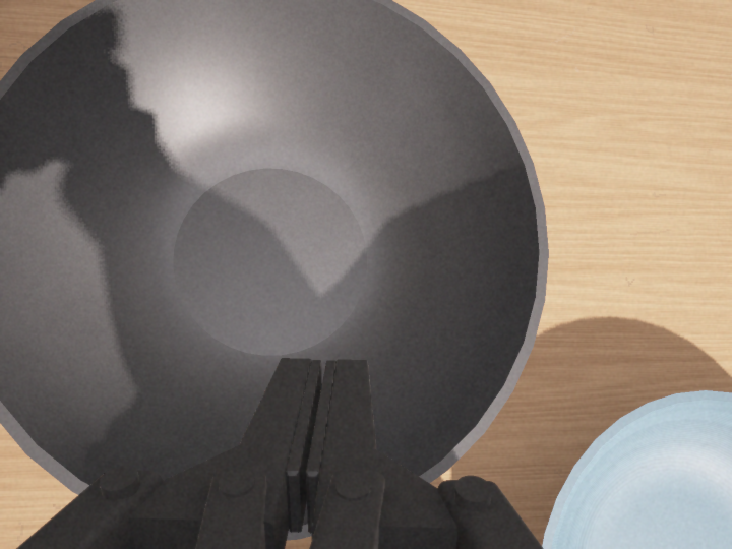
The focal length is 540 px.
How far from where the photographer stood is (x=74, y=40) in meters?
0.149

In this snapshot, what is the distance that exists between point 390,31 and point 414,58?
0.011 meters

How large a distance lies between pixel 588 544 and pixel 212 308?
0.152m

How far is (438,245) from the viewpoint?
7.31 inches

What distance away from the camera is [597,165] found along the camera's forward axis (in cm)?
21.9

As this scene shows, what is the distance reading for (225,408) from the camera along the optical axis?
17.0cm

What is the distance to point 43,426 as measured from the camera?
13.2 cm

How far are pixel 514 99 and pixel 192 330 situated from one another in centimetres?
15.3

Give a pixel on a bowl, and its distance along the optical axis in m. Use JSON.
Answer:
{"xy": [256, 230], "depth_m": 0.189}

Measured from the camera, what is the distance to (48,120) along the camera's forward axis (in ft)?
0.503

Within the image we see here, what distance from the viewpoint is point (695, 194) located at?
0.736 feet

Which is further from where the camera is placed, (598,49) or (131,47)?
(598,49)

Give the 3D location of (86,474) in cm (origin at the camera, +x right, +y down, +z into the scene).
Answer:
(-6.7, 4.8, 13.0)

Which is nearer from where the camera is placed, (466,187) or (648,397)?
(466,187)

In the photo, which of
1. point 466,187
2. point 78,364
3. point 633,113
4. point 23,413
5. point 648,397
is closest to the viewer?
point 23,413

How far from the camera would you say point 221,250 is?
7.30 inches

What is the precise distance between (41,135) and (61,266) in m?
0.038

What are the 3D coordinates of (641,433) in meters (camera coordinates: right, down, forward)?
(0.094, 0.055, 0.186)
